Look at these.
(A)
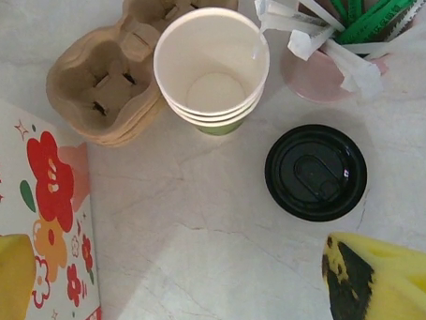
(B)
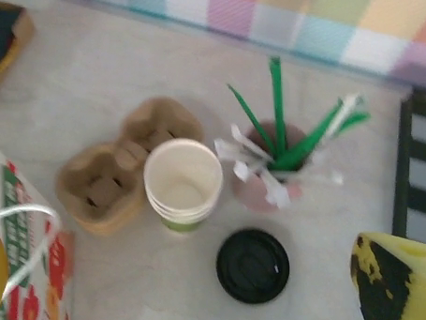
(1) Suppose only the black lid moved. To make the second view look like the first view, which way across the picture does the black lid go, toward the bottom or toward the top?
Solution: toward the top
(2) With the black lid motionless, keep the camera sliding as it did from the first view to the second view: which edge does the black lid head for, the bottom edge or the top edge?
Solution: the bottom edge
